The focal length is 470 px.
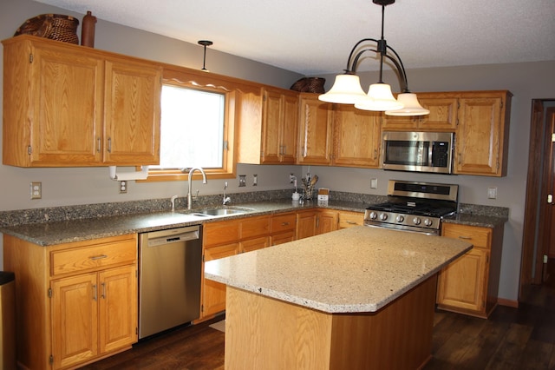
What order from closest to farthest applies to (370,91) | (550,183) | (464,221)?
(370,91) < (464,221) < (550,183)

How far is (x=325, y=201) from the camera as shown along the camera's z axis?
5.49m

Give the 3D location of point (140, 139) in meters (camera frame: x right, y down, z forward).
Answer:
(-1.05, -0.35, 3.57)

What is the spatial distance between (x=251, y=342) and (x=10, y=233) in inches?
69.0

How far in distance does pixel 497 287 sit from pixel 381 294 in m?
3.35

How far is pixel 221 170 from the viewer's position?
16.2 ft

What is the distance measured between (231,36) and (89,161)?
160cm

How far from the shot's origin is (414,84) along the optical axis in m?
5.10

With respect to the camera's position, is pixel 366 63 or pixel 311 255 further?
pixel 366 63

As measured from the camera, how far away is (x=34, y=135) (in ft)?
9.63

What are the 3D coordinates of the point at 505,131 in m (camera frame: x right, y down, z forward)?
(2.17, -0.51, 4.44)

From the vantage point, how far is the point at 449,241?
3162 mm

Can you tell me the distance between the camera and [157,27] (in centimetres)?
378

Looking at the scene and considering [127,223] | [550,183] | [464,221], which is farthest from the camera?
[550,183]

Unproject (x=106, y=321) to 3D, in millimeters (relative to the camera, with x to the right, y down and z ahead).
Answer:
(-1149, 916, 3125)

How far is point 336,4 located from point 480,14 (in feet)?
3.14

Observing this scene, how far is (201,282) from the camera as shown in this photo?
3.82 meters

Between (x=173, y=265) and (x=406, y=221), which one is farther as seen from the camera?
(x=406, y=221)

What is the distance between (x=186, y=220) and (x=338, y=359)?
1943 mm

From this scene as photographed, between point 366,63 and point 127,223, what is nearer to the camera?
point 127,223

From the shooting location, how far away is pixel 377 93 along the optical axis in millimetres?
2490

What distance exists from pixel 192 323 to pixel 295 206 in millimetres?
1686

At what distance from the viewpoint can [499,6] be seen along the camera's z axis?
2.87 metres
